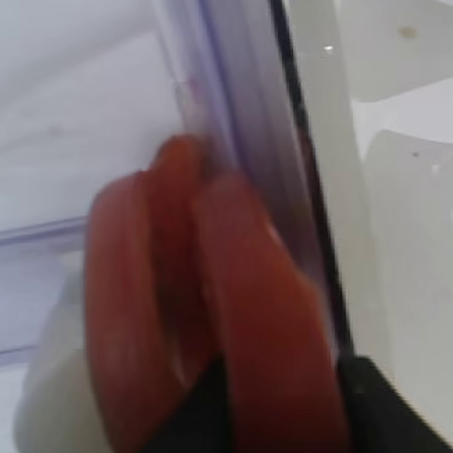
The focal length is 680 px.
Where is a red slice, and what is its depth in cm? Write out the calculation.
Position in the image: (291, 428)
Edges: (230, 390), (334, 377)
Apparent size = √((334 - 230)² + (390 - 377)²) = 105 px
Physical size ≈ 1.4 cm
Distance = focal length · physical size / apparent size = 680 · 1.4 / 105 = 9.1 cm
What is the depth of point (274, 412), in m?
0.09
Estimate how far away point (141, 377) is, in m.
0.10
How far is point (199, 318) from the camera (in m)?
0.10
